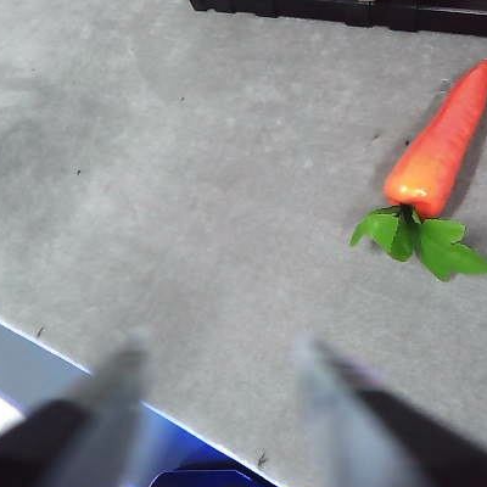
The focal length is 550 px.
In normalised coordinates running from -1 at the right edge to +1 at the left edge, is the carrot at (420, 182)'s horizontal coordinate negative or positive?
negative
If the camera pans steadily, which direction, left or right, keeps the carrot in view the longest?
right
